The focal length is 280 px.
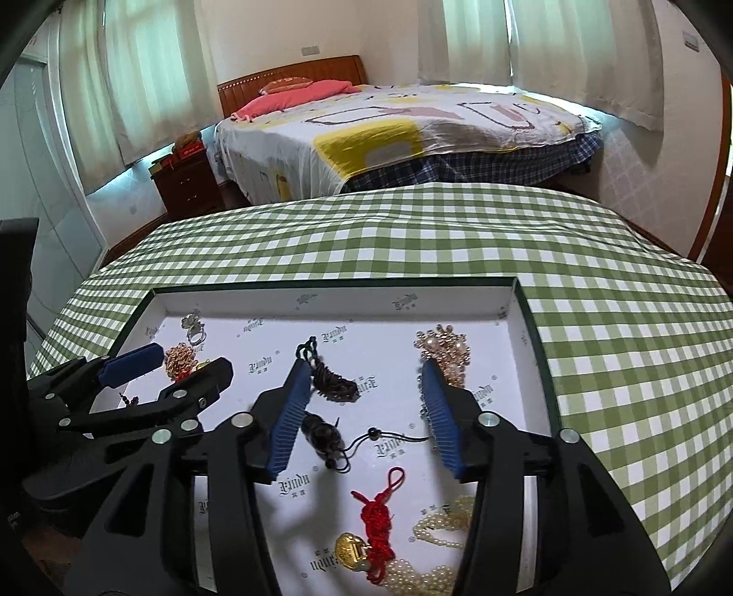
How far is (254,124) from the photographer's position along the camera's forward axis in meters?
1.150

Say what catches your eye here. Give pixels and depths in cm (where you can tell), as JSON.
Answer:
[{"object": "black cord", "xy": [325, 436]}, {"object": "gold coin", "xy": [351, 551]}, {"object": "gold-pearl brooch", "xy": [442, 351], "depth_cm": 17.4}]

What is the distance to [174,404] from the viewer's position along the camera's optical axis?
87mm

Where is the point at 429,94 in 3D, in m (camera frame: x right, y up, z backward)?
(0.271, 0.871, -0.977)

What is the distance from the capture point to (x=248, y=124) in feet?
4.226

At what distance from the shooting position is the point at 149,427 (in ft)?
0.239

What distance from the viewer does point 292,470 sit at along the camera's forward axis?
0.135 metres

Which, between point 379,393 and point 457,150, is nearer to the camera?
point 379,393

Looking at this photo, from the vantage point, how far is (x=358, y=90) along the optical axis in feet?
5.819

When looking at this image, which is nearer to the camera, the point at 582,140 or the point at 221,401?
the point at 221,401

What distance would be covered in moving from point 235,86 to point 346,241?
2408 millimetres

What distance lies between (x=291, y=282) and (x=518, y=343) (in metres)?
0.164

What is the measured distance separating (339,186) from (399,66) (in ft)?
7.319

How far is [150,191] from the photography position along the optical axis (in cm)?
174.7

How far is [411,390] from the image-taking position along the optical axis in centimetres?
16.4

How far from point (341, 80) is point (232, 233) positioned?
8.469 ft

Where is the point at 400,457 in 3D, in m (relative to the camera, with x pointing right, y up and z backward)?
(0.018, -0.088, -0.135)
